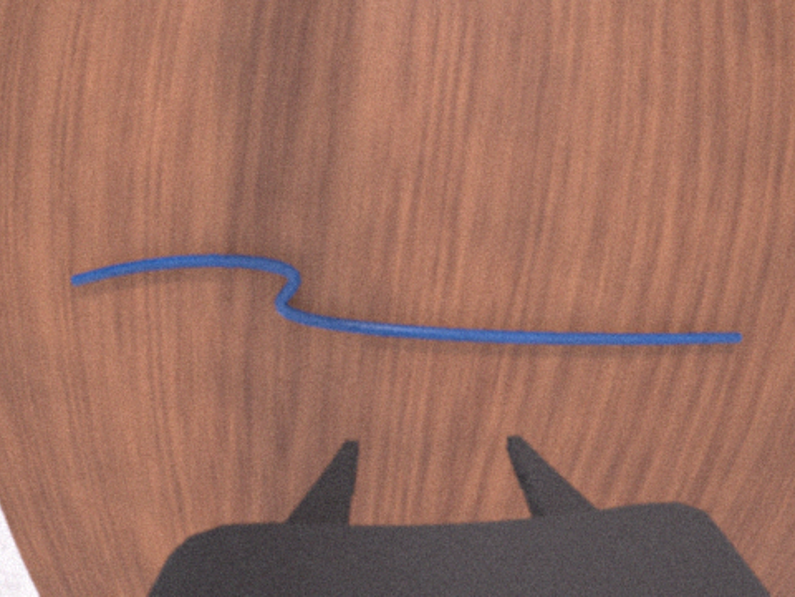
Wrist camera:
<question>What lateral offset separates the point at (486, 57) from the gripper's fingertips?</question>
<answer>29 mm right</answer>
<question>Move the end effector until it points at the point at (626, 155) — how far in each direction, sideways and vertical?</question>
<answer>102 mm right; 97 mm up</answer>
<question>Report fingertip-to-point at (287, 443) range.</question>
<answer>130 mm</answer>
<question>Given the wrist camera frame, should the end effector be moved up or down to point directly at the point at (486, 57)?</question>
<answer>up</answer>
